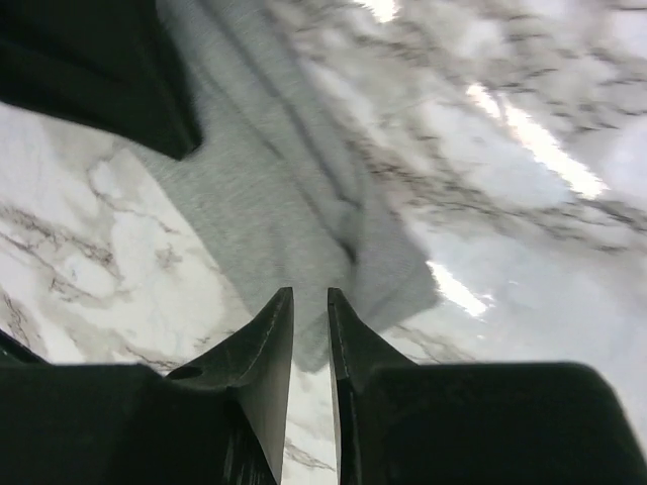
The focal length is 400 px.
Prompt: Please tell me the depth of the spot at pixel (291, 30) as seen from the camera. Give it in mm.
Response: 166 mm, roughly.

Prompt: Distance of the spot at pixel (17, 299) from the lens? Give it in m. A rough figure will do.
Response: Looks like 0.26 m.

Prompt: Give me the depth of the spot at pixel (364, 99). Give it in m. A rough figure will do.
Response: That's 0.17 m.

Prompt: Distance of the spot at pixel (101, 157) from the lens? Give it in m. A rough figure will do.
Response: 0.21 m.

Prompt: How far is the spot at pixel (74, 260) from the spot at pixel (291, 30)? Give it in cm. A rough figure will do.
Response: Estimated: 19 cm.

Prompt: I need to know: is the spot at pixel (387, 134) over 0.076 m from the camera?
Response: Yes

